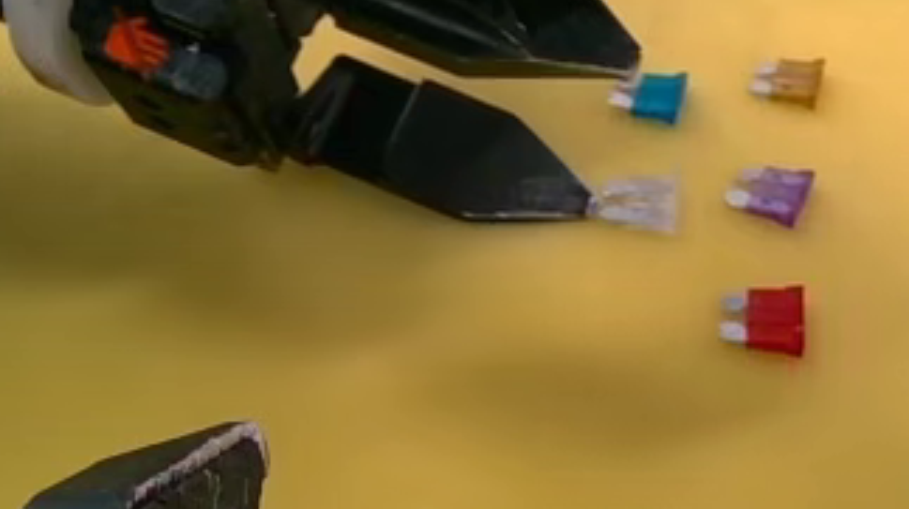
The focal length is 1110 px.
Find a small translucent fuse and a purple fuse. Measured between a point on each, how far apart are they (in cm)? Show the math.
Small translucent fuse: at (643, 203), depth ≈ 27.4 cm
Purple fuse: at (775, 195), depth ≈ 27.3 cm
Offset in the image plane ≈ 3.3 cm
Depth offset = 27.4 − 27.3 = 0.1 cm
Distance = √(offset in the image plane² + depth offset²) = √(3.3² + 0.1²) = 3.3 cm
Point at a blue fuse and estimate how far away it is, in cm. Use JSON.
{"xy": [643, 99], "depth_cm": 29.7}
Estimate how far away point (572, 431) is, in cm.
22.4
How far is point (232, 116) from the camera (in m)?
0.22
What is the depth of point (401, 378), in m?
0.23
